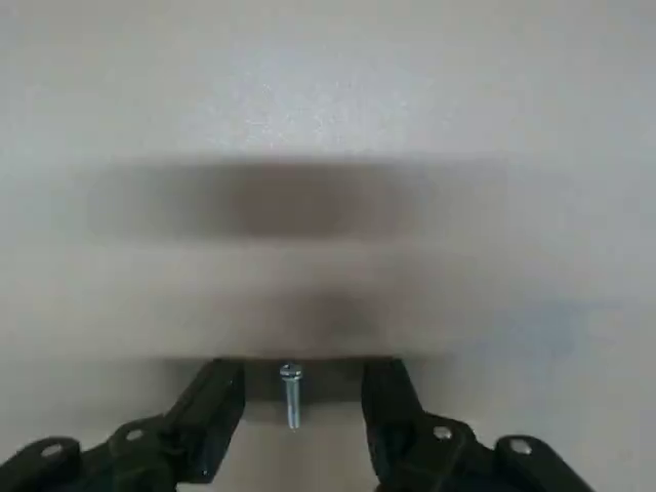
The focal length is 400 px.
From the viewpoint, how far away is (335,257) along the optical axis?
0.156m

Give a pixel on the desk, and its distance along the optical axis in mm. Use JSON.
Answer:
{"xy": [328, 123], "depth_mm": 145}

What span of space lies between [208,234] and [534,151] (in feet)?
0.422

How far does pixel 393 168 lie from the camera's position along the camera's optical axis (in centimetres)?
15.0

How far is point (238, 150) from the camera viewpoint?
5.75 inches

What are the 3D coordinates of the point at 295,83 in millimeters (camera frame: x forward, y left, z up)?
(142, 13, 60)

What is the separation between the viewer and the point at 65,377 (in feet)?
0.531

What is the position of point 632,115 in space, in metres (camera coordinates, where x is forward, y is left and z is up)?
(0.149, -0.114, 0.051)

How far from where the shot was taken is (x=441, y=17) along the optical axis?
13.9cm

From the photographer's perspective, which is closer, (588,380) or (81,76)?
(81,76)

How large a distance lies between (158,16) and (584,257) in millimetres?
184

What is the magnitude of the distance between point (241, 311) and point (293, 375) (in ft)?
0.110

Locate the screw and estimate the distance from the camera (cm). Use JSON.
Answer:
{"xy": [292, 394], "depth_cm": 16.2}

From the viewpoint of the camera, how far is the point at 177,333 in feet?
0.524

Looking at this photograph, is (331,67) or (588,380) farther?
(588,380)

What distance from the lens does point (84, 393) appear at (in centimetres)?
16.3

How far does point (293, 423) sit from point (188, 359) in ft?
0.170

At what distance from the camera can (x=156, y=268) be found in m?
0.154
